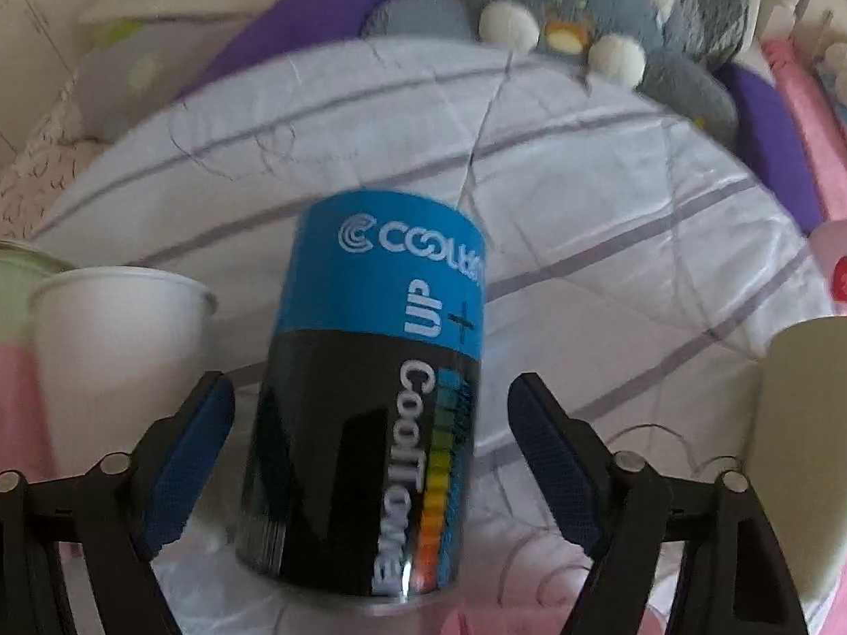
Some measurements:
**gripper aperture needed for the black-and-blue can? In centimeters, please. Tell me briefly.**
About 5.5 cm across.

